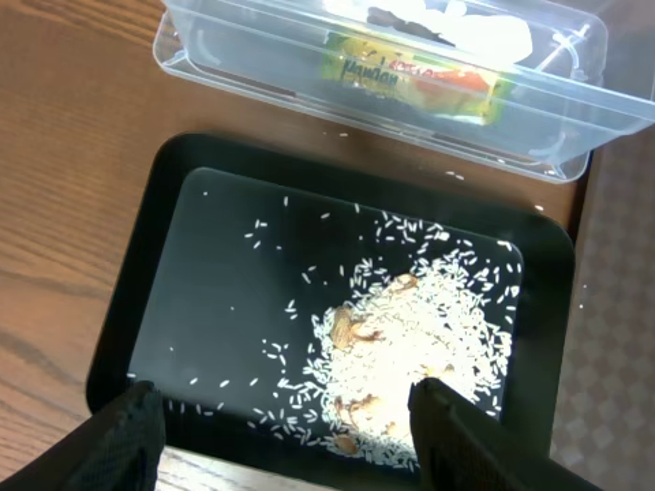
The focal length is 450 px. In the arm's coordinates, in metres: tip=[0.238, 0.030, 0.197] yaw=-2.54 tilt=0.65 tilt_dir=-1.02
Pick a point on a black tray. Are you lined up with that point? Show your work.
Black tray: pixel (204, 306)
Going straight down, the gripper lands at: (267, 354)
Gap right in the image: about -0.044 m
Gap up in the image: about 0.031 m
Image right, in the arm's axes = (cos(yaw), sin(yaw)) = (cos(-2.54), sin(-2.54)) = (-0.824, -0.566)
Image up, in the arm's axes = (-sin(yaw), cos(yaw)) = (0.566, -0.824)
Move = gap right * image right + gap up * image up = -0.044 * (-0.824, -0.566) + 0.031 * (0.566, -0.824) = (0.054, -0.001) m
Target = tip + move = (0.238, 0.030) + (0.054, -0.001) = (0.292, 0.029) m
Length of the move = sqrt(0.054^2 + (-0.001)^2) = 0.054 m
Lined up (within 0.02 m)? 0.054 >= 0.02, so no
